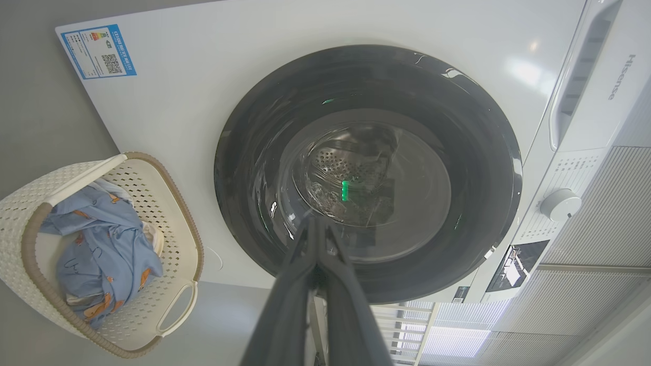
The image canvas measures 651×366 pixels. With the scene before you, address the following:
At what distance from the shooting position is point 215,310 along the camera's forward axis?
2.708 ft

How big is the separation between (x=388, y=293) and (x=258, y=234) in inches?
10.90

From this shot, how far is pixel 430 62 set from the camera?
28.5cm

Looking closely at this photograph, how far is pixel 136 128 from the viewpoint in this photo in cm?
40.5

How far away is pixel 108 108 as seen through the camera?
39.1 cm

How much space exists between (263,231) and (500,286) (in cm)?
51.9

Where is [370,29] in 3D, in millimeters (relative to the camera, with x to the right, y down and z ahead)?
(53, -179, 297)

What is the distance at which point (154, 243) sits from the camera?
1.477 feet

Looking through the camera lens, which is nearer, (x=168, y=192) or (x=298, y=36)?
(x=298, y=36)

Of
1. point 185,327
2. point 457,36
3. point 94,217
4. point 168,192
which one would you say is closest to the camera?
point 457,36

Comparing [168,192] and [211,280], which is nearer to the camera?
[168,192]

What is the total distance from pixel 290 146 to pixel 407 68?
19.5 centimetres

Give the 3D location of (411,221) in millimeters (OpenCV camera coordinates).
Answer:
(158, 71, 480)

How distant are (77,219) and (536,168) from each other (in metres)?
0.67

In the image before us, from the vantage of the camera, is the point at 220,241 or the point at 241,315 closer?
the point at 220,241

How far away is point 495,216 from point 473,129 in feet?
0.49

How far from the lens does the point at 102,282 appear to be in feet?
1.17

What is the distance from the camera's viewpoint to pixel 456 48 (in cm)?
30.0

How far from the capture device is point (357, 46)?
0.29 metres

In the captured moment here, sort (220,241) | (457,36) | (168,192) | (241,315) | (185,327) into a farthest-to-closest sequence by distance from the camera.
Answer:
(241,315) > (185,327) > (220,241) > (168,192) > (457,36)

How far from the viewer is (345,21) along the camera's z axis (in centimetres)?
29.5

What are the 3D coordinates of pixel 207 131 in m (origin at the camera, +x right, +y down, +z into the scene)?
(-0.180, -0.078, 0.393)

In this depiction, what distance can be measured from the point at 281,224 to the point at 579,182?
492mm
